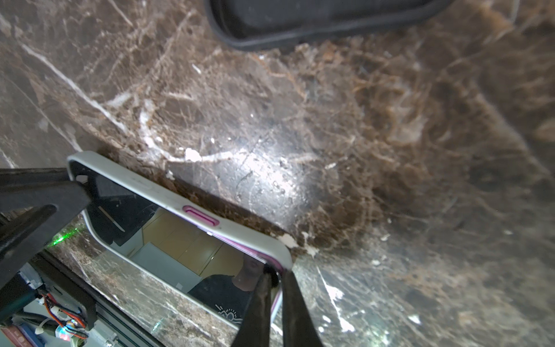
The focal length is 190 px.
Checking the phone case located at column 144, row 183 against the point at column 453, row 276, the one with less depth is the point at column 453, row 276.
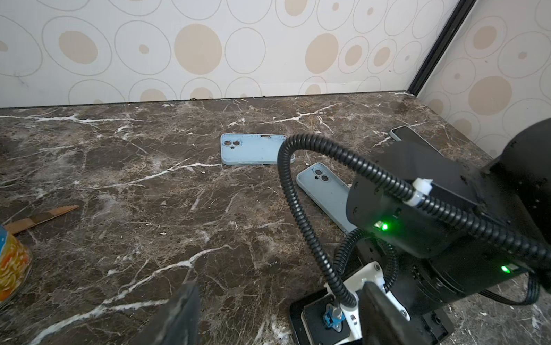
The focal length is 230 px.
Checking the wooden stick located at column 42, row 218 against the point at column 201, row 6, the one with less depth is the wooden stick located at column 42, row 218.
